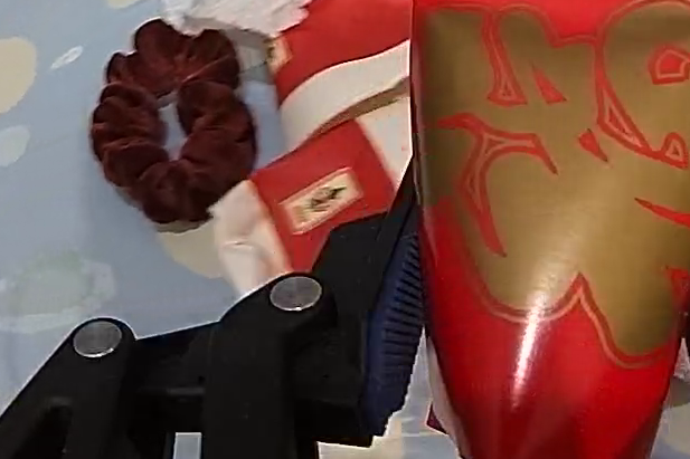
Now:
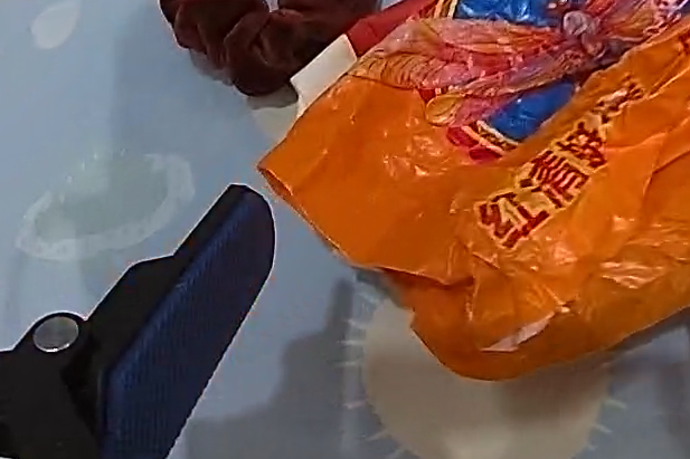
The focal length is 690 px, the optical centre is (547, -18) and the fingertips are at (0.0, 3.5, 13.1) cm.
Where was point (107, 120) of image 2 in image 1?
[50, 229]
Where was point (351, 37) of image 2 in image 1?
[251, 180]
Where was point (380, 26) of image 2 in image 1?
[268, 174]
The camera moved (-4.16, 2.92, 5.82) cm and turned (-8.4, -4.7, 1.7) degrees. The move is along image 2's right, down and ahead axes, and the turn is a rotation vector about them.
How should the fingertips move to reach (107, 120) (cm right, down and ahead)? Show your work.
In image 1: (50, 229)
Lens distortion: too large to triangulate
Depth: about 19.0 cm
Right of the camera: about -14.4 cm
Down from the camera: about 4.5 cm
From the fingertips = (right, down, depth) - fingertips = (-14.4, 4.5, 19.0) - (0.0, 3.5, 13.1) = (-14.4, 1.0, 5.9) cm
Between the fingers? no
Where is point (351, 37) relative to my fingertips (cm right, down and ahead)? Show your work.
In image 1: (251, 180)
Lens distortion: too large to triangulate
Depth: about 16.8 cm
Right of the camera = (x - centre x) * depth / focal length = (351 - 547) * 16.8 / 690 = -4.8 cm
Down from the camera = (y - centre y) * depth / focal length = (37 - (-18)) * 16.8 / 690 = 1.3 cm
From the fingertips = (right, down, depth) - fingertips = (-4.8, 1.3, 16.8) - (0.0, 3.5, 13.1) = (-4.8, -2.2, 3.7) cm
Between the fingers? no
